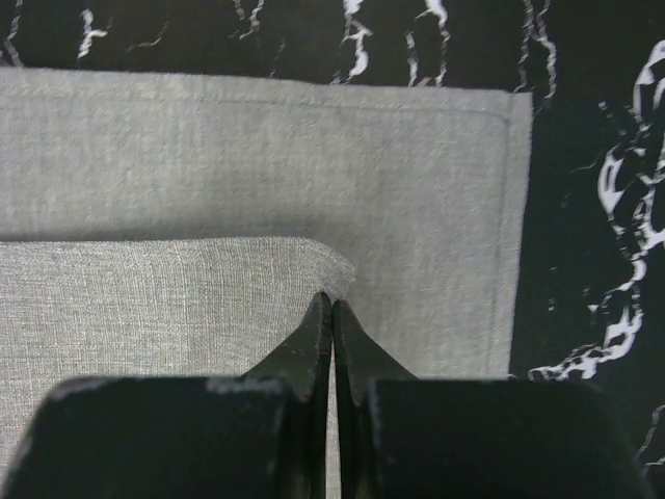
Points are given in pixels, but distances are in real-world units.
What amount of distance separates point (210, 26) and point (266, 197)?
67 mm

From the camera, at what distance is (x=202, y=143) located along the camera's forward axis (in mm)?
158

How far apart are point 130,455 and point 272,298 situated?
13.5 centimetres

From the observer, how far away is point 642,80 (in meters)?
0.179

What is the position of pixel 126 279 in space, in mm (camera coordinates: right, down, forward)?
(-83, 10, 159)

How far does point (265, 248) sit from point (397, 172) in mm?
63

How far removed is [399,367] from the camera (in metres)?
0.084

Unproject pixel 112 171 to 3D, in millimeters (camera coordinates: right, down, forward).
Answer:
(-86, -32, 155)

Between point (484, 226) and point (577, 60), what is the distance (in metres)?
0.081

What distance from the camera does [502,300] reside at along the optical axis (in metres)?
0.186

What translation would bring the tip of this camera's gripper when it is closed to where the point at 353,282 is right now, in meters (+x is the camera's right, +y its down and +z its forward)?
(0.009, -0.007, 0.027)

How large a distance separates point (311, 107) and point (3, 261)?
0.131m

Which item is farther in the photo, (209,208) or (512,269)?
(512,269)

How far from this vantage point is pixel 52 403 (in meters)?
0.033

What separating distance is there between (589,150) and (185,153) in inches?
6.85

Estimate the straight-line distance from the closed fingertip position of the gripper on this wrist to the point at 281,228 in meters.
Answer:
0.041

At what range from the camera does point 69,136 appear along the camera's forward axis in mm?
151

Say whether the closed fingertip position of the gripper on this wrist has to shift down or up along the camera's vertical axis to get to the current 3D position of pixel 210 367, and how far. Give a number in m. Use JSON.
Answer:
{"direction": "down", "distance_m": 0.028}

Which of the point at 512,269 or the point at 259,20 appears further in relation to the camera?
the point at 512,269

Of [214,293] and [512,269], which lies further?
[512,269]

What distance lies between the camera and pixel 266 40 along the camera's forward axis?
0.156m

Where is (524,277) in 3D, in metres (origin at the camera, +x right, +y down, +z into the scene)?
(0.086, 0.011, 0.186)

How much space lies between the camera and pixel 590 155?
0.595 feet

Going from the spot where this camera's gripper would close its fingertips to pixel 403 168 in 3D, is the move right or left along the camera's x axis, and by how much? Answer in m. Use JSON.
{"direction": "right", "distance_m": 0.030}

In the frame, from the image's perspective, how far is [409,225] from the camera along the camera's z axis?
0.175m
